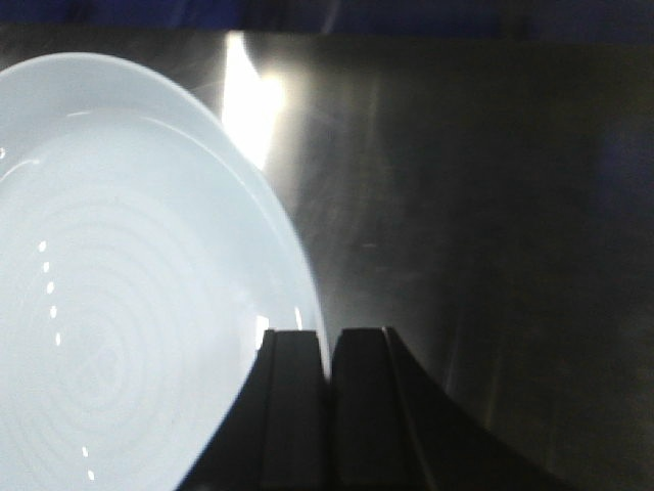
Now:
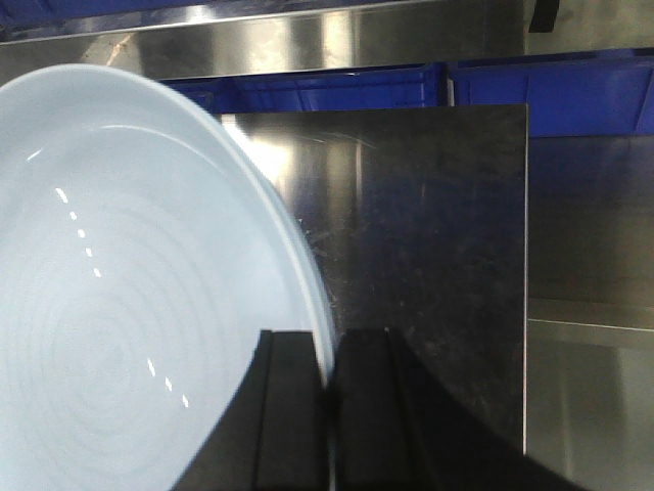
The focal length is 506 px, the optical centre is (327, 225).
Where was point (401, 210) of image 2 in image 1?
[540, 242]
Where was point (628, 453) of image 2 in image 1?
out of view
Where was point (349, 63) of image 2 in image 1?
out of view
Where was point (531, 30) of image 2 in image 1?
out of view
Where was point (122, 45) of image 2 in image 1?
out of view
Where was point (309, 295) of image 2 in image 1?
moved
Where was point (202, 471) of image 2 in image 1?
on the gripper
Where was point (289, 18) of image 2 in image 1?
out of view
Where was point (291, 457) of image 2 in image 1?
on the gripper
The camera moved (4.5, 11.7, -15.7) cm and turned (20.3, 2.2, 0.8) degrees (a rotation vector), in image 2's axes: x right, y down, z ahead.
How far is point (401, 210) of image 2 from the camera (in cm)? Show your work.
In image 1: (540, 242)
Lens distortion: small
With the camera's turn undone = (540, 242) rotated by (-20.3, -2.2, -0.8) degrees = (534, 427)
Disparity in y = 427 - 210 = 217 px
Pixels from centre = 427 - 225 = 202 px
Depth = (focal length * move down - pixels from centre * move ahead) / disparity = (506 * 11.7 - 202 * (-15.7)) / 217 = (5920.2 - (-3171.4)) / 217 = 9091.6 / 217 = 41.9 cm
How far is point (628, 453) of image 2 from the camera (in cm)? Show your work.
In image 1: out of view, so can't triangulate
Depth by eye: about 95.4 cm
